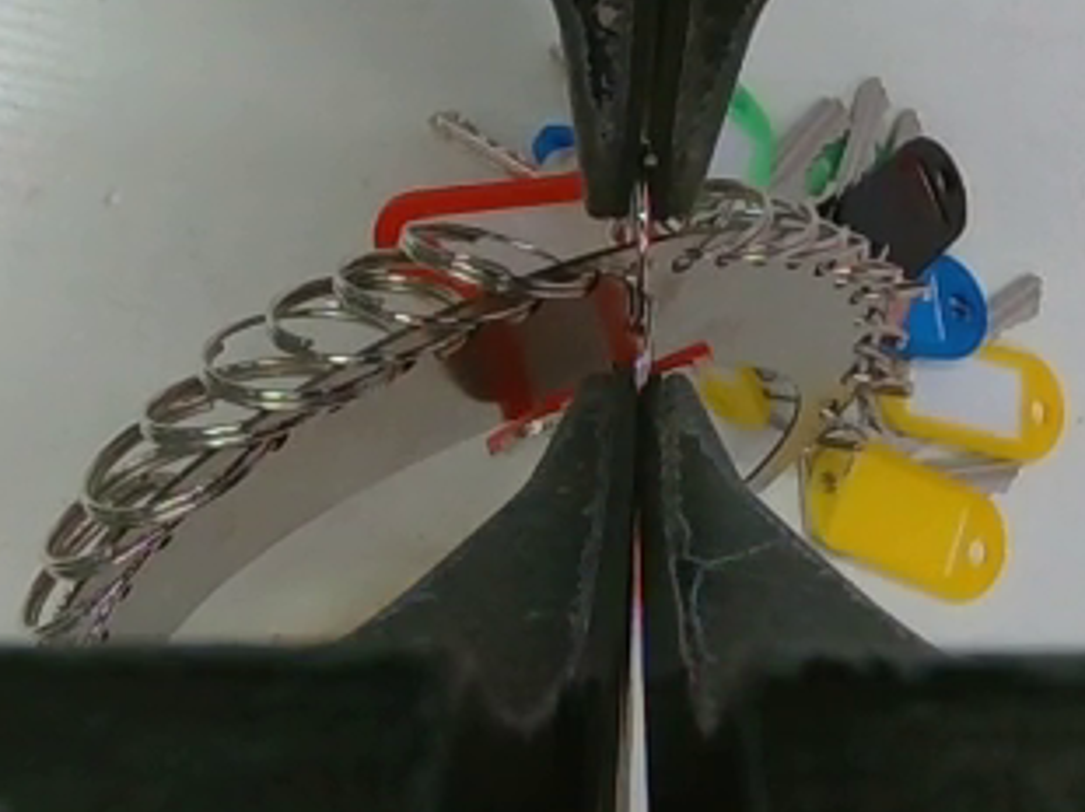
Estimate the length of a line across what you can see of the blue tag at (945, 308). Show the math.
True span ≈ 2.0 cm
Opposite edges: (945, 257), (945, 358)
Span in pixels = 358 - 257 = 101 px
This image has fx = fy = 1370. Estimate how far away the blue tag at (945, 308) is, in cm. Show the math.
Distance = focal length × true span / span in pixels = 1370 × 2.0 / 101 = 27.1 cm
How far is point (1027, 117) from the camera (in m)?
0.29
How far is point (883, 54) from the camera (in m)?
0.28
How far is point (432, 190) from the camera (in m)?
0.22
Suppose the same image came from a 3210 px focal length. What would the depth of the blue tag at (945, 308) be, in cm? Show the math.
Distance = focal length × true span / span in pixels = 3210 × 2.0 / 101 = 63.6 cm
